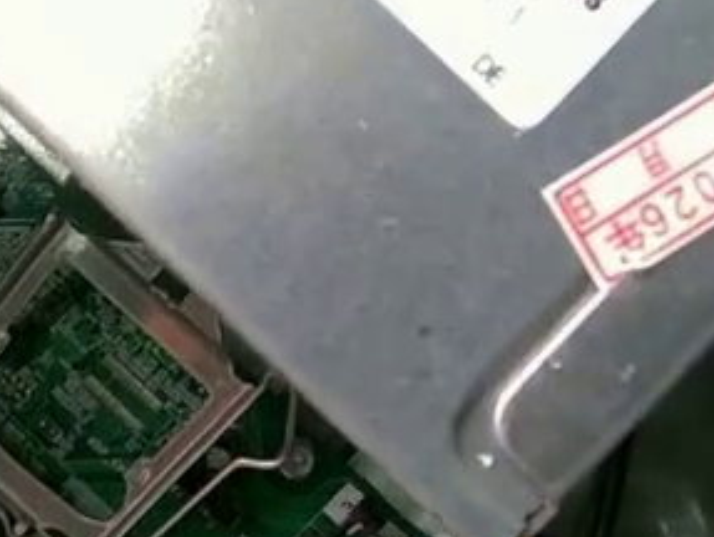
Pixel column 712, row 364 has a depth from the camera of 9 in.
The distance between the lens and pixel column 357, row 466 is 8 in.
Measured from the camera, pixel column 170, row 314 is 7 in away.
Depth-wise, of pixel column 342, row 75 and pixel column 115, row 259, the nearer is pixel column 342, row 75.
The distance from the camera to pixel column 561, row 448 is 2 in.
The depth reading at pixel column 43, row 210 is 8 in.
